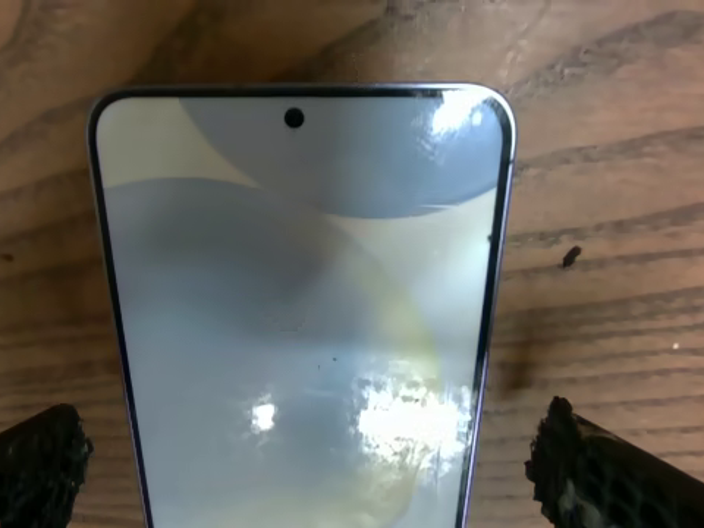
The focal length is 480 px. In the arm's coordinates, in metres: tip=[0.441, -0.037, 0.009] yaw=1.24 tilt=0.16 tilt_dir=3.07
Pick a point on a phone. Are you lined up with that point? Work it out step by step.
Phone: pixel (305, 294)
Going straight down, the gripper lands at: (316, 416)
Offset right in the image: about -0.002 m
Offset up in the image: about 0.028 m
Image right, in the arm's axes = (cos(yaw), sin(yaw)) = (cos(1.24), sin(1.24)) = (0.325, 0.946)
Image up, in the arm's axes = (-sin(yaw), cos(yaw)) = (-0.946, 0.325)
Move = offset right * image right + offset up * image up = -0.002 * (0.325, 0.946) + 0.028 * (-0.946, 0.325) = (-0.027, 0.007) m
New position = tip + move = (0.441, -0.037) + (-0.027, 0.007) = (0.414, -0.030) m
Distance to move = sqrt((-0.027)^2 + 0.007^2) = 0.028 m
Lined up (within 0.02 m)? 0.028 >= 0.02, so no
